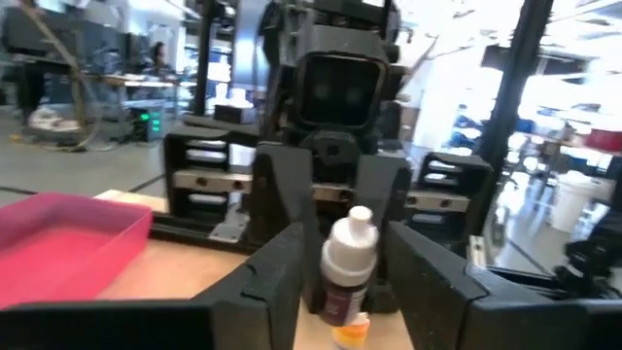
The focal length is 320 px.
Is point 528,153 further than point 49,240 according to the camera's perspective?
Yes

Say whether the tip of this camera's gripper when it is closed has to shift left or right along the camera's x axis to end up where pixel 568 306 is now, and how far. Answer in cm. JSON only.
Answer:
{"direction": "right", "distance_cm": 2.1}

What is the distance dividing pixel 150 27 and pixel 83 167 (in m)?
2.700

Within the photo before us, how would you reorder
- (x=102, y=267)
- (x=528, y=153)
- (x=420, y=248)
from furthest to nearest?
(x=528, y=153) → (x=102, y=267) → (x=420, y=248)

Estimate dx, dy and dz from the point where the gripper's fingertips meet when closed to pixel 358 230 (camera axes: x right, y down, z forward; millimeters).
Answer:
(4, -3, -13)

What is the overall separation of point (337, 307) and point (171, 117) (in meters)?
5.615

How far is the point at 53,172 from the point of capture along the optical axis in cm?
300.3

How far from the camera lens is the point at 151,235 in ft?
1.824

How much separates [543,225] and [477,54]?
249.5 cm

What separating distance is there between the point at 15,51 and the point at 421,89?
5.152 m

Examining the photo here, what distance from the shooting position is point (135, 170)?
3.406 m

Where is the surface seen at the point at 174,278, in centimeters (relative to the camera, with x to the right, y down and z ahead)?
(-20.6, 14.8, 46.2)

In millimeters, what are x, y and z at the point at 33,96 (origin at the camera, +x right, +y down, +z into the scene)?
(-3375, -982, 3749)

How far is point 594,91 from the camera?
4.273 metres

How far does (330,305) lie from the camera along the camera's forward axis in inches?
4.44

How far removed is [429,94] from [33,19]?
508.9cm

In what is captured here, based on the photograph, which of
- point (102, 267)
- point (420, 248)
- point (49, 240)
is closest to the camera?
point (420, 248)

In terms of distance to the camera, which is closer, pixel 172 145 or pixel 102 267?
pixel 172 145

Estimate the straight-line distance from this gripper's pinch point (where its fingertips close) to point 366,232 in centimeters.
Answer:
1.3

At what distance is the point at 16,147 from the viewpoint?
3500 mm

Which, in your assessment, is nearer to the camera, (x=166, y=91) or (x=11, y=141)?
(x=11, y=141)

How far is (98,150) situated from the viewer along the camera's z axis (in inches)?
154.64

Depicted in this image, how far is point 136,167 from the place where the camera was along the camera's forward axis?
3.517m

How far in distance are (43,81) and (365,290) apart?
5.130 meters

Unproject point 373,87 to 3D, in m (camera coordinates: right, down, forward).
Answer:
(0.034, -0.053, 0.181)

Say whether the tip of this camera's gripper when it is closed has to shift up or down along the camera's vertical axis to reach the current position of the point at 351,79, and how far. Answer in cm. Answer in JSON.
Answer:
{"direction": "up", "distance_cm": 7.5}

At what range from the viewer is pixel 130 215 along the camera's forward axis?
0.519 meters
